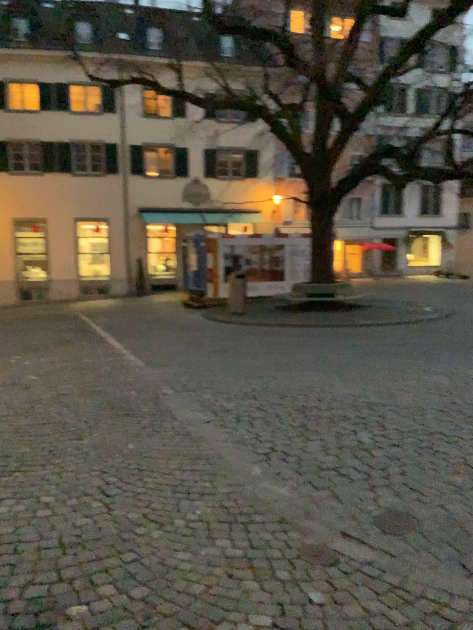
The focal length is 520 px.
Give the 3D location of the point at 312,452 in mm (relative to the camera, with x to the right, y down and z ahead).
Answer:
(622, 1164, 4215)

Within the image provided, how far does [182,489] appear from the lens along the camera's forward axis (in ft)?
11.6

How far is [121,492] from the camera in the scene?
3.45m

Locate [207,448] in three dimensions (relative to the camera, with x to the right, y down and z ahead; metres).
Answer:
(-0.24, 1.16, 4.36)

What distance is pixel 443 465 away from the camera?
3879mm

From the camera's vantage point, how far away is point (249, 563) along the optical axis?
2678 millimetres

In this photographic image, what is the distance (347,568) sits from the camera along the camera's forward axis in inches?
106

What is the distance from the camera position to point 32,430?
183 inches

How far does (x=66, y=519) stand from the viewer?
305 centimetres

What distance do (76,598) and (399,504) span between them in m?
2.02

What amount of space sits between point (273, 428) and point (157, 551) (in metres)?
2.21

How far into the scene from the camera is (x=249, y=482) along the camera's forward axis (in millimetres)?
3699

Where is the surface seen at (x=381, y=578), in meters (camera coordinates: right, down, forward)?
(0.73, 1.34, 2.61)

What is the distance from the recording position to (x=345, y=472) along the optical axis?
3826 mm
